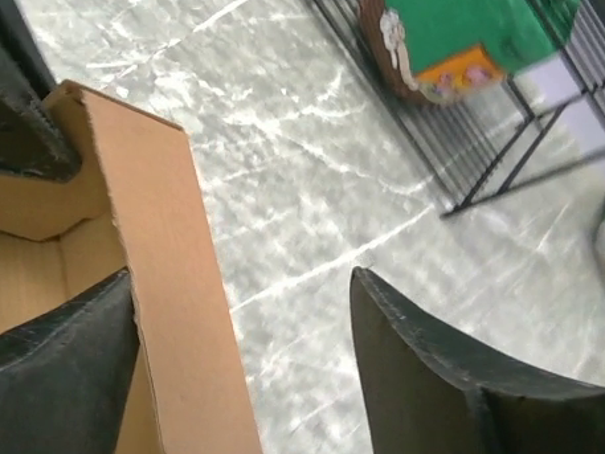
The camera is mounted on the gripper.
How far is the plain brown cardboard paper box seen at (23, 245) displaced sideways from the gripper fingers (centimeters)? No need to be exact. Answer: 11 left
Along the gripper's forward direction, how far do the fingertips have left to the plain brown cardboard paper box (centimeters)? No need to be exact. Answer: 6
